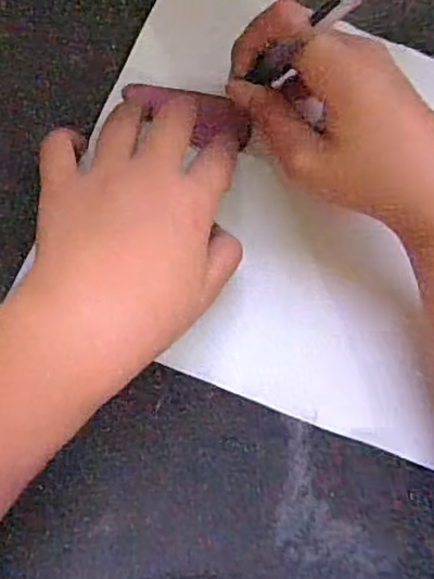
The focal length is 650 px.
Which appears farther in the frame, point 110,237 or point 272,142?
point 272,142

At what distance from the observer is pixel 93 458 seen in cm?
34.2

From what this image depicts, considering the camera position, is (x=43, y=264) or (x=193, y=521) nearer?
(x=43, y=264)

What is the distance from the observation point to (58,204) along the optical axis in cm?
26.7

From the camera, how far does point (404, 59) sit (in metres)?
0.37

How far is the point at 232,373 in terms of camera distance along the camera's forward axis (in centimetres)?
34.5

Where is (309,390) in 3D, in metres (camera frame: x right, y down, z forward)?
(0.045, 0.049, 0.351)

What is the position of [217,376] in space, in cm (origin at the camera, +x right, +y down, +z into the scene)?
(-0.1, 4.2, 34.2)

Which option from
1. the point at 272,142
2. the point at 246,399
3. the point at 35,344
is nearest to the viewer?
the point at 35,344

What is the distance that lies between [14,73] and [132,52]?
64 mm

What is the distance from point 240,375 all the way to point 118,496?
0.282 ft

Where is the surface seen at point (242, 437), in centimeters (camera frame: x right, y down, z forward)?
(1.1, 7.3, 35.3)

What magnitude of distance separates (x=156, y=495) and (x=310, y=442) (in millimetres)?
82

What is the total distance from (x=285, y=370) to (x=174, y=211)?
0.12 meters

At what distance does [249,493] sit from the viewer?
0.35 metres

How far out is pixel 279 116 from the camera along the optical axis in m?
0.29

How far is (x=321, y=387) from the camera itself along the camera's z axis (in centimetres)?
35.1

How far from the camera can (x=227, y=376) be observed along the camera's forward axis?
0.34m

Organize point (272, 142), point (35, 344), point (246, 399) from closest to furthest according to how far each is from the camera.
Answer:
point (35, 344) < point (272, 142) < point (246, 399)

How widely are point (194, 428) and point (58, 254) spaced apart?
0.14m

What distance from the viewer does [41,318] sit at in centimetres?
25.2

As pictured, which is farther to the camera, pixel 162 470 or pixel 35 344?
pixel 162 470

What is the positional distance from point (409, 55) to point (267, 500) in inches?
9.88
